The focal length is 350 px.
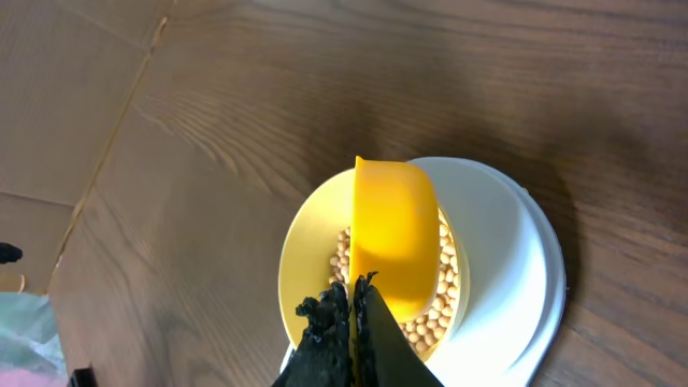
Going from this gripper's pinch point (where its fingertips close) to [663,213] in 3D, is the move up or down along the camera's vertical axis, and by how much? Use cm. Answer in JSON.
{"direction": "up", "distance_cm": 2.3}

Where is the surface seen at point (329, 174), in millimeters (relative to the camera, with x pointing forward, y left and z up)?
(336, 11, 16)

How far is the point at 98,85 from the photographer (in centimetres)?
72.8

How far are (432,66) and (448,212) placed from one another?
0.482ft

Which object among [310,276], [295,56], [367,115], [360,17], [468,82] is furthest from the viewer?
[295,56]

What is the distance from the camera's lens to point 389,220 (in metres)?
0.12

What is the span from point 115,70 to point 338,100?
24.99 inches

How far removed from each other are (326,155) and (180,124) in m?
0.35

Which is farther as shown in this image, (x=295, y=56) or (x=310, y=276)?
(x=295, y=56)

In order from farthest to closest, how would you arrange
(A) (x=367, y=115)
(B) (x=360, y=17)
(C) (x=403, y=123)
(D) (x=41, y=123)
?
(D) (x=41, y=123)
(B) (x=360, y=17)
(A) (x=367, y=115)
(C) (x=403, y=123)

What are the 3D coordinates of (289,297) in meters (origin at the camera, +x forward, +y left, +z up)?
(0.224, 0.033, -0.068)

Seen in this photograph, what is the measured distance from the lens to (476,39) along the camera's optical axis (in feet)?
0.91

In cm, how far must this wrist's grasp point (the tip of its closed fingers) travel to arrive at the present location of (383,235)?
3.3

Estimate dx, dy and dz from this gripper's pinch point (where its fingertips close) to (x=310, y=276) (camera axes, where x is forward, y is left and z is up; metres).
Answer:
(0.142, 0.020, -0.023)

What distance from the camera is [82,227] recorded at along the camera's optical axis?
0.74 metres

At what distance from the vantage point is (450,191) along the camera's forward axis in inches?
8.41

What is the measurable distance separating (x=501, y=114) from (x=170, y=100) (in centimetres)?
57.7

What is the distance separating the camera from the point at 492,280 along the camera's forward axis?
0.19m

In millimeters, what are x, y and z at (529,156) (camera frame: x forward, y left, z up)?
(229, -125, 23)

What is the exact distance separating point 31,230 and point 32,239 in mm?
21

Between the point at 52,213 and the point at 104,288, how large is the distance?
0.984ft

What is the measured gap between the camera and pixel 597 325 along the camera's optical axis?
7.29 inches

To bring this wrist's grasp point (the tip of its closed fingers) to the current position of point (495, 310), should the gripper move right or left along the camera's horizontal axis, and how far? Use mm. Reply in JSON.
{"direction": "right", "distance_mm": 82}

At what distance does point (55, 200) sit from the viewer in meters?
0.74

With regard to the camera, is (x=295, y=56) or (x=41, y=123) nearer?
(x=295, y=56)

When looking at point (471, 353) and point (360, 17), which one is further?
point (360, 17)

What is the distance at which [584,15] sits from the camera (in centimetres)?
23.1
